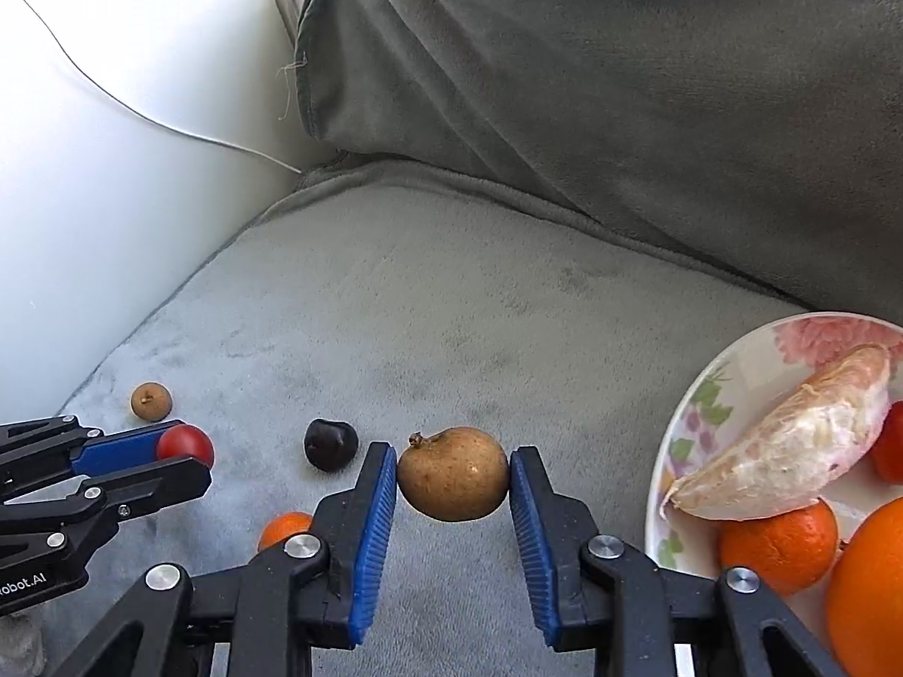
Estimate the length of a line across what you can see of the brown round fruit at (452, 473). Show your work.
Actual size: about 2.4 cm
Opposite edges: (450, 429), (455, 521)
Size in the image = sqrt((455 - 450)^2 + (521 - 429)^2) = 92 px
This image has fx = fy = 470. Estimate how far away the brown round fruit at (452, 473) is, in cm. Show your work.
Depth = focal length * actual size / size in the image = 470 * 2.4 / 92 = 12.3 cm
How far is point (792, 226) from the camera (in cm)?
17.3
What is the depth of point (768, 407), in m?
0.151
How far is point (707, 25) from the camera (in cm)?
13.1
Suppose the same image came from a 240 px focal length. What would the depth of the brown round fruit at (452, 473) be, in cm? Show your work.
Depth = focal length * actual size / size in the image = 240 * 2.4 / 92 = 6.3 cm
